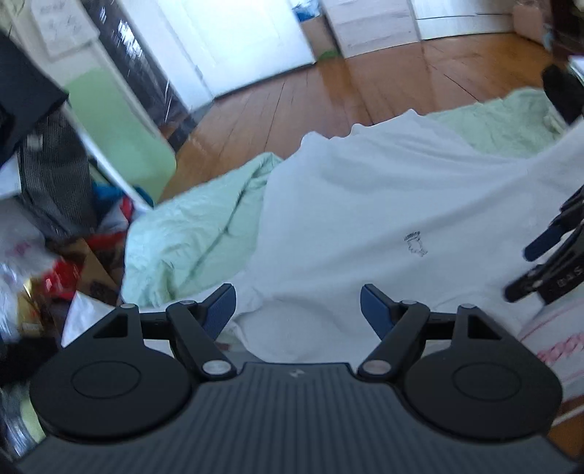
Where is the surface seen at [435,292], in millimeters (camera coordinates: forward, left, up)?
(315, -178, -75)

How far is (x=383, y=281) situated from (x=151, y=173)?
988 mm

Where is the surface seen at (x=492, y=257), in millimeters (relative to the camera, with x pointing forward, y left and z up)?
(303, -268, -31)

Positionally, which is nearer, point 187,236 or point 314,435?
point 314,435

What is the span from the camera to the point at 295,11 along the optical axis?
1066 mm

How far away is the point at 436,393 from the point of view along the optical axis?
0.160 feet

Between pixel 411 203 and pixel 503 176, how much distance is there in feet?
0.64

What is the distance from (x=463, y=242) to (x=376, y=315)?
29.5cm

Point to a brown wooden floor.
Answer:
(329, 98)

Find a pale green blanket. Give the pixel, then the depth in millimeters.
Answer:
[190,233], 529 millimeters

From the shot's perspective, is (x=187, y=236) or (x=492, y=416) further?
(x=187, y=236)

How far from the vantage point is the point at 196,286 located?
479 millimetres

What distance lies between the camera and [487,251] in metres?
0.31

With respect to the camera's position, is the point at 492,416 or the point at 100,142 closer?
the point at 492,416

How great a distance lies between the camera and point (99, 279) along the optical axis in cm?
50.7

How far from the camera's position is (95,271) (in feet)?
1.67

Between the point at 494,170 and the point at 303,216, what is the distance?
37.1cm

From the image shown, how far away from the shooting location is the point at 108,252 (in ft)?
1.95

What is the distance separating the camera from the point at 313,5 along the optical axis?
102.0cm

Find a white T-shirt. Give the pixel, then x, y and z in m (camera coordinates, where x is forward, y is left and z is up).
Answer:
[383,204], at (0.433, -0.143, 0.050)
